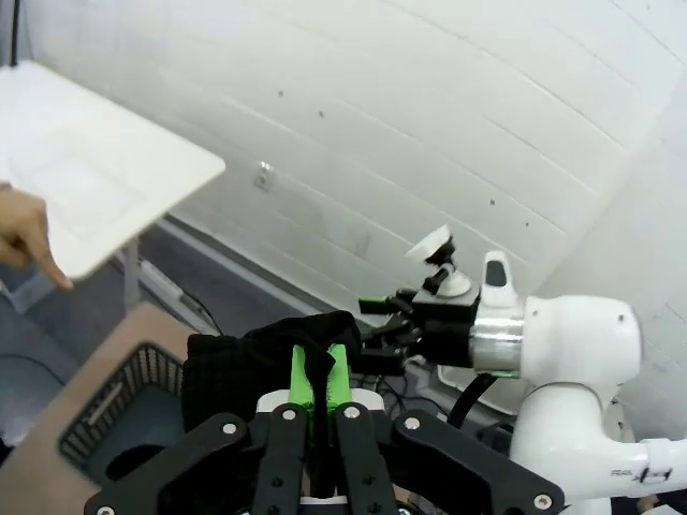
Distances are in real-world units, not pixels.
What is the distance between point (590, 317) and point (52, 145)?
1236 mm

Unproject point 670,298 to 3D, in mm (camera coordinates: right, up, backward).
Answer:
(1413, -166, -1240)

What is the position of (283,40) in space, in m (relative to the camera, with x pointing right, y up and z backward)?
(-0.212, 0.796, -1.244)

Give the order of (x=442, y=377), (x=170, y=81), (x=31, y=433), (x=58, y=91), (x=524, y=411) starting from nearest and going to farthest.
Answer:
(x=524, y=411) < (x=31, y=433) < (x=58, y=91) < (x=170, y=81) < (x=442, y=377)

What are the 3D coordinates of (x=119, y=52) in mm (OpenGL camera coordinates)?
(-1075, 1005, -1466)

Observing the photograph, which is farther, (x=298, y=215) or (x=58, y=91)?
(x=298, y=215)

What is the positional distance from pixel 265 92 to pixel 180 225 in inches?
37.18

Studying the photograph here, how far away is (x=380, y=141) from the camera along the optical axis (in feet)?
4.470

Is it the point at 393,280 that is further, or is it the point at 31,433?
the point at 393,280

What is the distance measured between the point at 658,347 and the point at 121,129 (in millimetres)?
2359

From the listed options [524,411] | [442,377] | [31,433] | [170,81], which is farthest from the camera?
[442,377]

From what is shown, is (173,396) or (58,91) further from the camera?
(58,91)

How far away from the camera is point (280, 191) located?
1.648m

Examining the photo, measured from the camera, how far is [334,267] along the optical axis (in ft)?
5.888

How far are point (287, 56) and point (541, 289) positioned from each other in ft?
4.453

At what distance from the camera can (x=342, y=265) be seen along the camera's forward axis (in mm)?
1771

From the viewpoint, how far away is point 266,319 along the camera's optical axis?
1846 millimetres

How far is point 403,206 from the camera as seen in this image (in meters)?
1.488

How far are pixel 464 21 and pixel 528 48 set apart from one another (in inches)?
8.69

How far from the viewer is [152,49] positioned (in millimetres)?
1413

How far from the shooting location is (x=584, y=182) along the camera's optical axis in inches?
45.99

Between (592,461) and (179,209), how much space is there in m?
2.055

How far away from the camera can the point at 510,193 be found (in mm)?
1299
